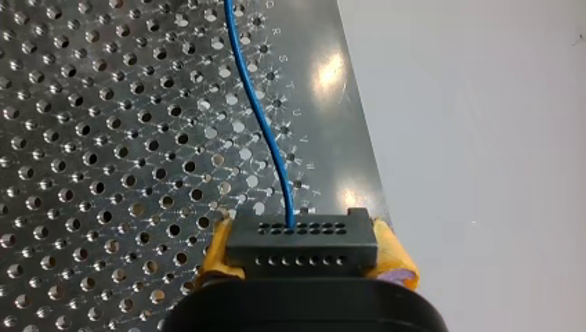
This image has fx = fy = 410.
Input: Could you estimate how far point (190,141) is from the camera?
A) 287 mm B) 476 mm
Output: A
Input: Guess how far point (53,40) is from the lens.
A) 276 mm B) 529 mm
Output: A
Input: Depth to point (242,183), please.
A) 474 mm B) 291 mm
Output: B
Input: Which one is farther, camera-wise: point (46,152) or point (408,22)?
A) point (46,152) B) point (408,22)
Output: B
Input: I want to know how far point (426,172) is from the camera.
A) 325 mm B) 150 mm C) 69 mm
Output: A
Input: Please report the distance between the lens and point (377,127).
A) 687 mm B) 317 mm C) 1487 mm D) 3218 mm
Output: B
